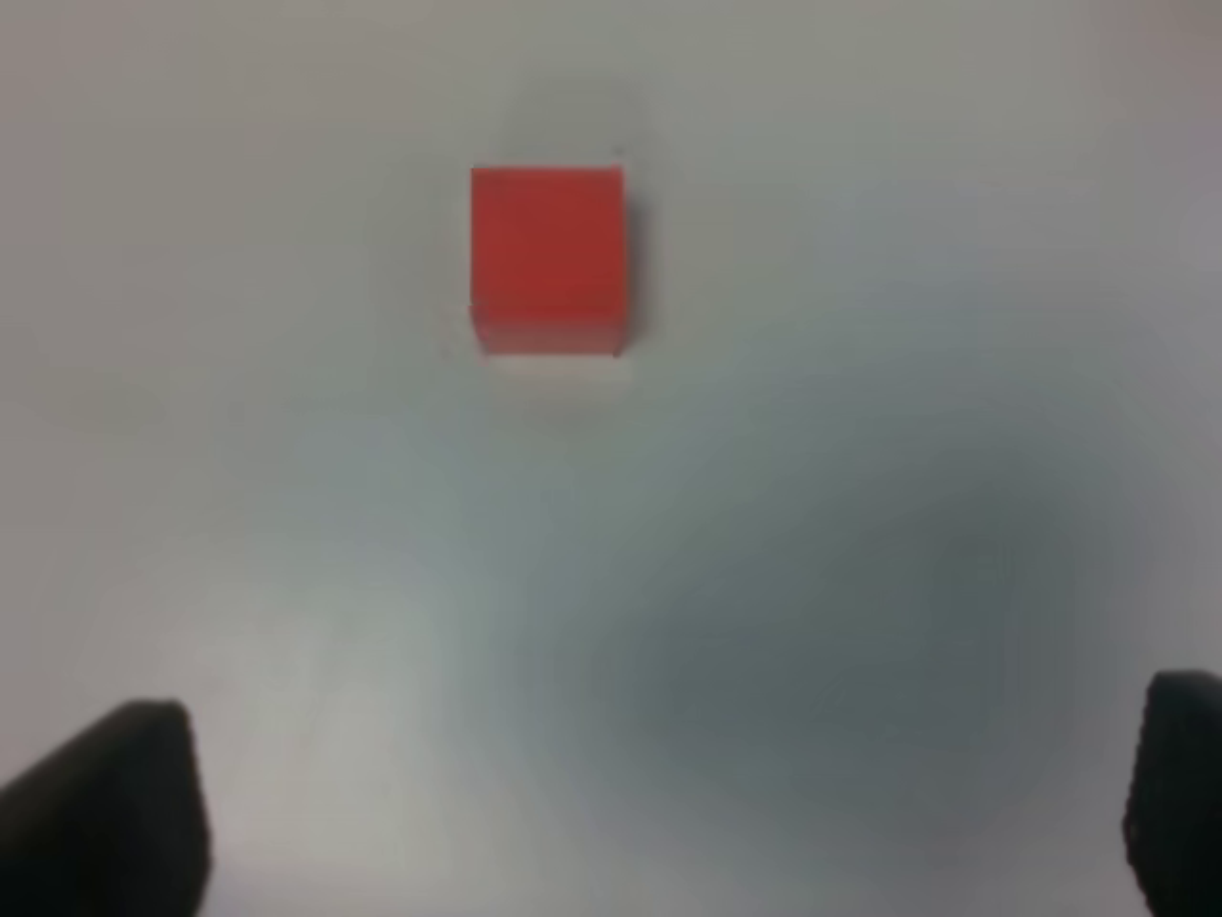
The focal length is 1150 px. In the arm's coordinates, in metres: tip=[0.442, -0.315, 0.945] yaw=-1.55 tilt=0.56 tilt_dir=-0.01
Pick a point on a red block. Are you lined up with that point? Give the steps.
Red block: pixel (548, 260)
Spot straight below the gripper: (613, 698)
Offset right in the picture ≈ -0.015 m
Offset up in the picture ≈ 0.102 m
Picture right, in the arm's axes = (cos(yaw), sin(yaw)) = (cos(-1.55), sin(-1.55)) = (0.021, -1.000)
Picture up, in the arm's axes = (-sin(yaw), cos(yaw)) = (1.000, 0.021)
Move = offset right × picture right + offset up × picture up = -0.015 × (0.021, -1.000) + 0.102 × (1.000, 0.021) = (0.102, 0.017) m
Target = tip + move = (0.442, -0.315) + (0.102, 0.017) = (0.544, -0.298) m
Distance to move = √(0.102² + 0.017²) = 0.103 m
Lined up (within 0.02 m)? 0.103 ≥ 0.02, so no
